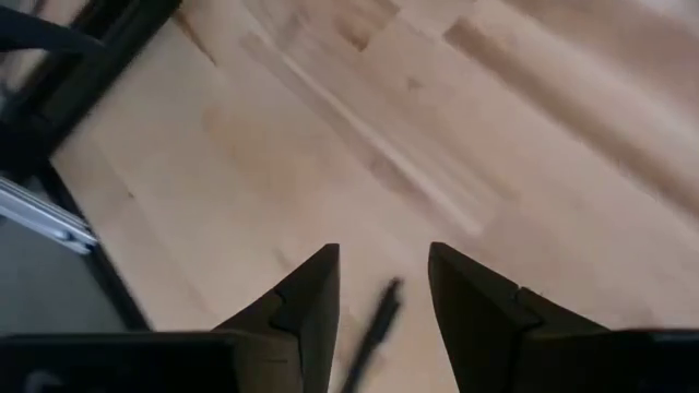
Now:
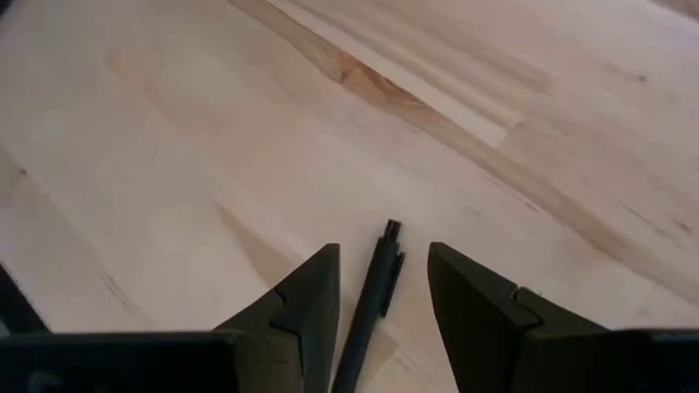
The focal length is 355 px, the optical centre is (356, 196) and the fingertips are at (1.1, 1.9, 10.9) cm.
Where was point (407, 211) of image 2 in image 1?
[408, 271]
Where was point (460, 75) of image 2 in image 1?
[455, 179]
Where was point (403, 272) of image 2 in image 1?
[401, 314]
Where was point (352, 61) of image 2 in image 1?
[381, 157]
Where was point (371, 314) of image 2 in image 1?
[374, 341]
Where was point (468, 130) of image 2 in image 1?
[456, 220]
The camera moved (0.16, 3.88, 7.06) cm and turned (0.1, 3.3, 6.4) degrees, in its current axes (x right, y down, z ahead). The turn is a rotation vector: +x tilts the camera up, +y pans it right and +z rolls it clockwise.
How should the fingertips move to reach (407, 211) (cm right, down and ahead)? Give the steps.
In image 1: (408, 271)
Lens distortion: small
Corrected for the turn = (408, 271) rotated by (-0.1, -3.3, -6.4) degrees = (395, 266)
Parallax in y = 266 - 211 = 55 px
Pixels from centre = 266 - 196 = 70 px
Depth = (focal length · move down - pixels from centre · move ahead) / parallax = (355 · 3.88 - 70 · 7.06) / 55 = (1377.4 - 494.2) / 55 = 883.2 / 55 = 16.1 cm
Right of the camera = (x - centre x) · depth / focal length = (407 - 356) · 16.1 / 355 = 2.3 cm
Down from the camera = (y - centre y) · depth / focal length = (211 - 196) · 16.1 / 355 = 0.7 cm
From the fingertips = (right, down, depth) - fingertips = (2.3, 0.7, 16.1) - (1.1, 1.9, 10.9) = (1.2, -1.2, 5.2) cm
Between the fingers? no
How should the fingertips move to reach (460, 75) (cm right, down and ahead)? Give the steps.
In image 1: (455, 179)
Lens distortion: small
Corrected for the turn = (455, 179) rotated by (-0.1, -3.3, -6.4) degrees = (431, 170)
Parallax in y = 170 - 75 = 95 px
Pixels from centre = 170 - 196 = -26 px
Depth = (focal length · move down - pixels from centre · move ahead) / parallax = (355 · 3.88 - (-26) · 7.06) / 95 = (1377.4 - (-183.56)) / 95 = 1560.96 / 95 = 16.4 cm
Right of the camera = (x - centre x) · depth / focal length = (460 - 356) · 16.4 / 355 = 4.8 cm
Down from the camera = (y - centre y) · depth / focal length = (75 - 196) · 16.4 / 355 = -5.6 cm
From the fingertips = (right, down, depth) - fingertips = (4.8, -5.6, 16.4) - (1.1, 1.9, 10.9) = (3.7, -7.5, 5.5) cm
Between the fingers? no
